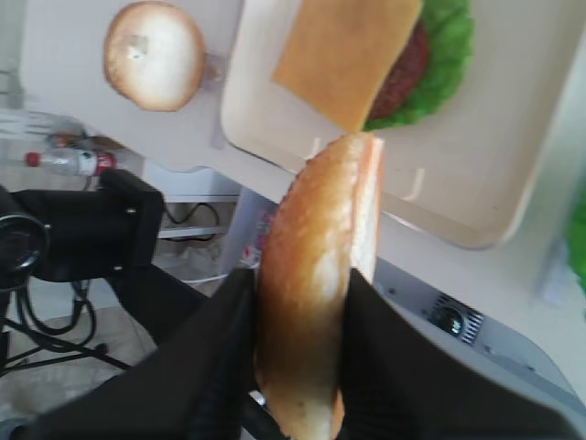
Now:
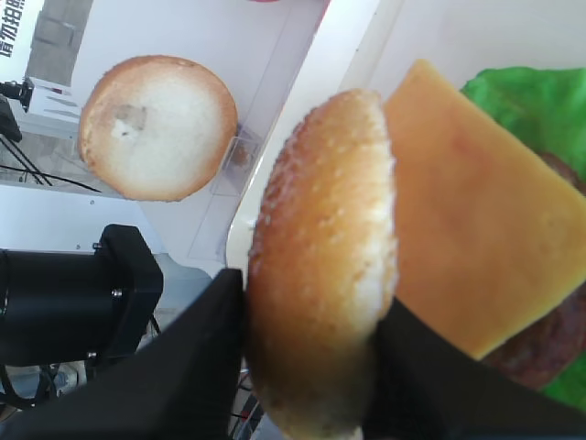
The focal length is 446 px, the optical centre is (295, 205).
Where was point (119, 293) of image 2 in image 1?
[133, 211]
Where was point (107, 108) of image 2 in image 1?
[122, 38]
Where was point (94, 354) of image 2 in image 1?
[120, 267]
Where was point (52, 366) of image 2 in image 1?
[81, 291]
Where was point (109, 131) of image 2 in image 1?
[126, 55]
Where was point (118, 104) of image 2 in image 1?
[129, 35]
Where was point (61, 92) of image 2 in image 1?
out of view
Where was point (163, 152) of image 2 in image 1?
[161, 71]
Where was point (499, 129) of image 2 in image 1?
out of view
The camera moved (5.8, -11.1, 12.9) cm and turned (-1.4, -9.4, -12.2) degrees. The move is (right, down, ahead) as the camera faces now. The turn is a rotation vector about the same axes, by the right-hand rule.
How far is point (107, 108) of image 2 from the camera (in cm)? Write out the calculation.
Same point in image 1: (122, 38)
Lens distortion: small
With the camera's turn undone = (122, 38) rotated by (1.4, 9.4, 12.2) degrees = (238, 8)
Disparity in x = 238 − 107 = 131 px
Pixels from centre = 238 − 295 = -57 px
Depth = (focal length × move right − pixels from centre × move ahead) ÷ disparity = (446 × 5.8 − (-57) × 12.9) ÷ 131 = (2586.8 − (-735.3)) ÷ 131 = 3322.1 ÷ 131 = 25.4 cm
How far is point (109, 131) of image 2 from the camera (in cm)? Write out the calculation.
Same point in image 1: (126, 55)
Lens distortion: small
With the camera's turn undone = (126, 55) rotated by (1.4, 9.4, 12.2) degrees = (239, 25)
Disparity in x = 239 − 109 = 130 px
Pixels from centre = 239 − 295 = -56 px
Depth = (focal length × move right − pixels from centre × move ahead) ÷ disparity = (446 × 5.8 − (-56) × 12.9) ÷ 130 = (2586.8 − (-722.4)) ÷ 130 = 3309.2 ÷ 130 = 25.5 cm
